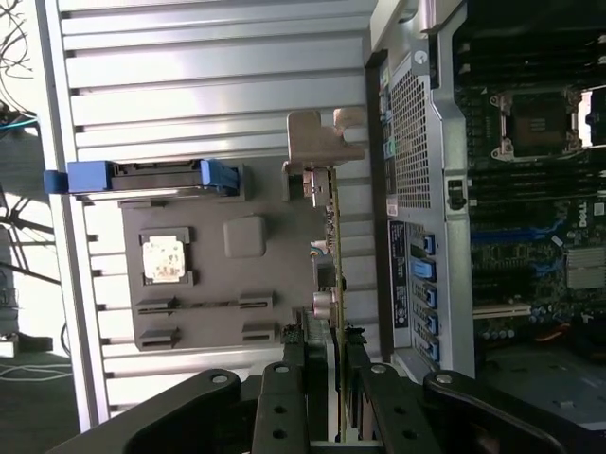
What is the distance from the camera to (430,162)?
0.27m

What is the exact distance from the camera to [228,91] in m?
0.40

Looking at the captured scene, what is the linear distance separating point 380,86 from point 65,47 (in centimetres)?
34.0

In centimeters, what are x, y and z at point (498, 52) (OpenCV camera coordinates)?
(20.4, -18.6, 38.2)

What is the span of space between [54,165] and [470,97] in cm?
45.3

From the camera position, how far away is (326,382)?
127 millimetres

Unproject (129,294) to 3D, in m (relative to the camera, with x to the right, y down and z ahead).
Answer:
(-0.195, 0.071, 0.419)

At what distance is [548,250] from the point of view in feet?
1.32

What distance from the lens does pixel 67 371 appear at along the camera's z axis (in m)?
1.28

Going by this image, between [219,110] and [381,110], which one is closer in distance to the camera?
[381,110]

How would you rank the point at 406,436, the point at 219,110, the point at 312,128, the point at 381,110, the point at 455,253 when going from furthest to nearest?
the point at 219,110 > the point at 381,110 > the point at 455,253 > the point at 312,128 > the point at 406,436

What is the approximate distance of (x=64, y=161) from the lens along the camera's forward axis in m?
0.41

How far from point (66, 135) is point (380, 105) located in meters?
0.34

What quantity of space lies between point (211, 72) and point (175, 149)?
0.09 metres

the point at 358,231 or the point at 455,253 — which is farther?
the point at 358,231

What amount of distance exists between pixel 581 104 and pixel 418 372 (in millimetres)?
322

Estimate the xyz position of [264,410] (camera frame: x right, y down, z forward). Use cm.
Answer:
(-0.9, 4.1, 8.5)

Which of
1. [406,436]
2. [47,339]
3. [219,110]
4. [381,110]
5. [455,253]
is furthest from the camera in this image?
[47,339]

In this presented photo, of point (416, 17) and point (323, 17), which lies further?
point (323, 17)

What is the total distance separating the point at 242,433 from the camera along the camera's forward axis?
10.0 cm

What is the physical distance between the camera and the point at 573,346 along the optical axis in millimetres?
356

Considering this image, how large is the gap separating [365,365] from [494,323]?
14.12 inches

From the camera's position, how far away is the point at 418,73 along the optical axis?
25.6 cm
